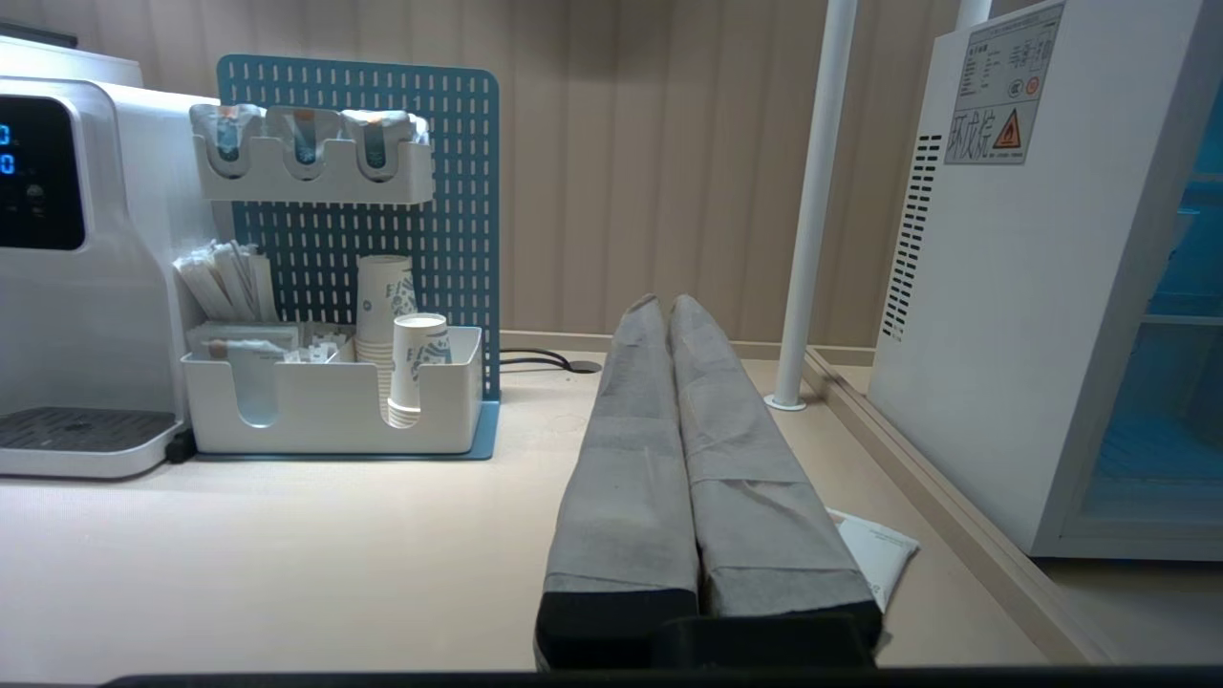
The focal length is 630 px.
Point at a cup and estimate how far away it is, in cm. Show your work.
Position in the image: (422, 333)
Edges: (393, 359), (451, 362)
Size in pixels = √((451 - 393)² + (362 - 359)²) = 58 px
True size ≈ 5.7 cm
Depth = focal length × true size / size in pixels = 630 × 5.7 / 58 = 61.9 cm
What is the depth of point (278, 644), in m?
0.41
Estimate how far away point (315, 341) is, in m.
0.65
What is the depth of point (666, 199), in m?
0.97
